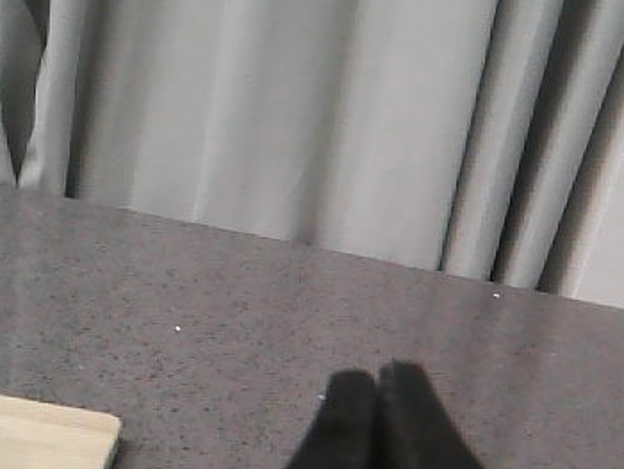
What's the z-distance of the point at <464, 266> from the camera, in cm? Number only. 81.3
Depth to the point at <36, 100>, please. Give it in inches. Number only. 30.5
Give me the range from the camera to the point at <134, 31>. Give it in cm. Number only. 77.2
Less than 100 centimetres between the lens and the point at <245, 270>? yes
